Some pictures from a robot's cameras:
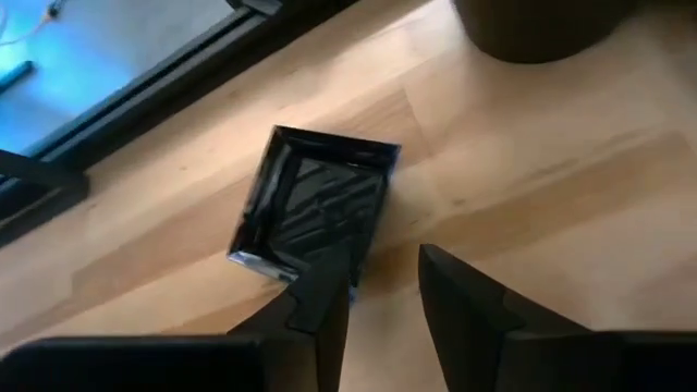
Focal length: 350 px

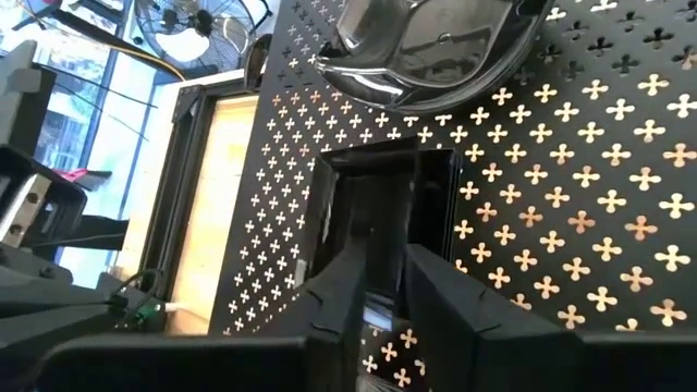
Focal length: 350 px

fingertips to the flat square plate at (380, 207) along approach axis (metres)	0.05
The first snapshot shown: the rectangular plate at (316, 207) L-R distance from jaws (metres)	left 0.03
